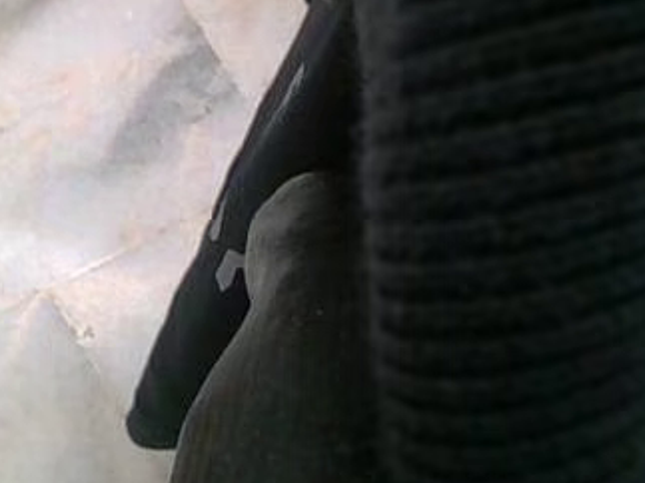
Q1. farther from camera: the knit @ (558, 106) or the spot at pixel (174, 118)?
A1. That's the spot at pixel (174, 118).

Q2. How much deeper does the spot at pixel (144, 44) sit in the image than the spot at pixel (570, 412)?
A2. My estimate is 78.9 centimetres.

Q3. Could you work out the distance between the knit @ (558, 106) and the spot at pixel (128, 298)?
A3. That's roughly 73.1 centimetres.

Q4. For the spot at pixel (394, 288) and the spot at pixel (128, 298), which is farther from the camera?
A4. The spot at pixel (128, 298) sits farther back.

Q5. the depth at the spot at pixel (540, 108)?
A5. 6.2 centimetres from the camera.

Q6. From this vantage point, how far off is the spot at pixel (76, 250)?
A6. Depth: 76.8 centimetres.

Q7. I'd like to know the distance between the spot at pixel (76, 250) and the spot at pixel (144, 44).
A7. I'd say 24.0 centimetres.

